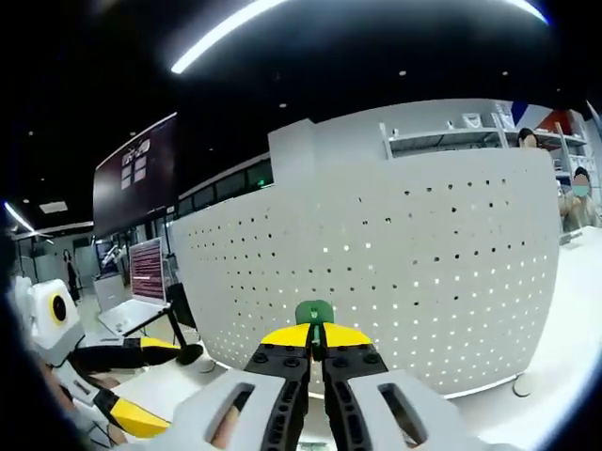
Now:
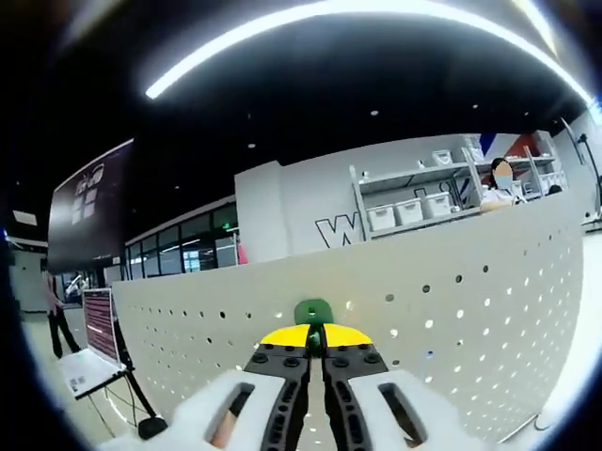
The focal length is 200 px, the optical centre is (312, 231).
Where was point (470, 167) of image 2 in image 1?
[499, 133]
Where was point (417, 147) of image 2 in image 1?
[447, 108]
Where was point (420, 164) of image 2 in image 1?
[450, 125]
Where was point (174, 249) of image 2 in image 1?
hidden
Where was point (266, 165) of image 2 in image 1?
[299, 123]
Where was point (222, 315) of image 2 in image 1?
[266, 217]
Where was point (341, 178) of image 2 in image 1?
[373, 136]
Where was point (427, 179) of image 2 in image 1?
[457, 141]
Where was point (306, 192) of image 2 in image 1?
[338, 148]
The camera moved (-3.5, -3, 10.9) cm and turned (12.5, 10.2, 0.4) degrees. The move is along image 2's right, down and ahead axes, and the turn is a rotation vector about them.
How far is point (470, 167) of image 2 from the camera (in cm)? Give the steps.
Same point in image 1: (499, 133)
Lens distortion: too large to triangulate
Depth ≈ 169.3 cm
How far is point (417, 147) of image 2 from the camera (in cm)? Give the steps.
Same point in image 1: (447, 108)
Lens distortion: too large to triangulate
Depth ≈ 243.3 cm
